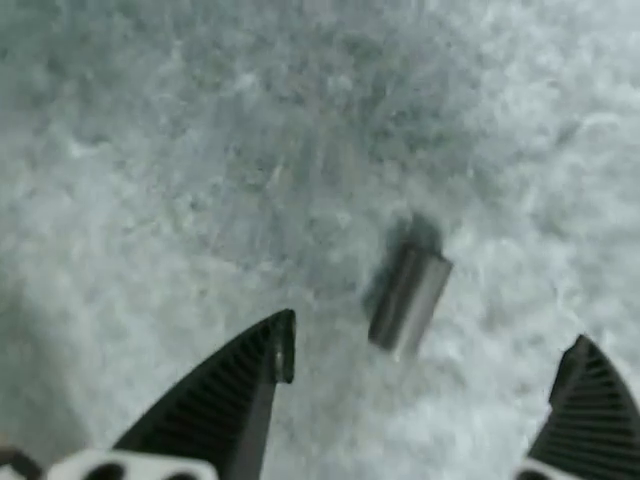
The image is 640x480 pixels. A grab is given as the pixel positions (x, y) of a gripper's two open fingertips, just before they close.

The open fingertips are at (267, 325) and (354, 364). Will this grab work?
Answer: No

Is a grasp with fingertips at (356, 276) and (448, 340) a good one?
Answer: Yes

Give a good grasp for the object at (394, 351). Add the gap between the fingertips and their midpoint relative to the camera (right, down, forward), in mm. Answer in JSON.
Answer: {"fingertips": [[353, 272], [463, 321]], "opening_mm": 41, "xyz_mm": [26, 19, 153]}

